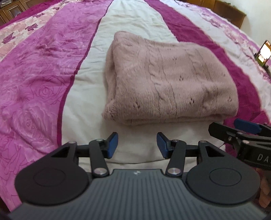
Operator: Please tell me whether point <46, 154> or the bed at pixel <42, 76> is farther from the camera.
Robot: bed at pixel <42, 76>
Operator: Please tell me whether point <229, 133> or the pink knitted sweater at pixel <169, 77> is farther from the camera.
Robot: pink knitted sweater at pixel <169, 77>
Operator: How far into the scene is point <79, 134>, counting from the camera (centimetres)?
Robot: 16.8
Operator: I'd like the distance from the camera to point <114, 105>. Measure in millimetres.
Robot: 144
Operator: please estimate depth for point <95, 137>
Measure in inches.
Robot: 6.8
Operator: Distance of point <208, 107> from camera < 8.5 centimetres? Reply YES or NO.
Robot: NO.
